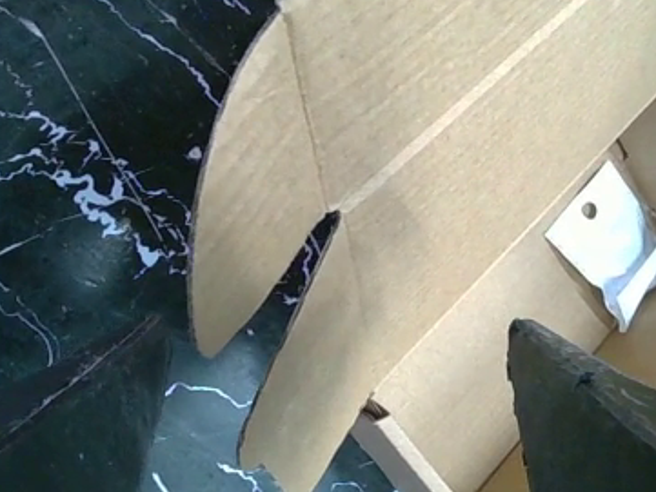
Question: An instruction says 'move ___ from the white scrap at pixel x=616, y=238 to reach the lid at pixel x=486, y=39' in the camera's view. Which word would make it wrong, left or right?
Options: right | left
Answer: right

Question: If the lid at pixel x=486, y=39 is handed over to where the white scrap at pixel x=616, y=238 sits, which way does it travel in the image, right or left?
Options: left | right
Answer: right

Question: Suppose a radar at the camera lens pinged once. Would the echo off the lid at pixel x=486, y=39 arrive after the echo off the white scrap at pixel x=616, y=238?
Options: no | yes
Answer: no

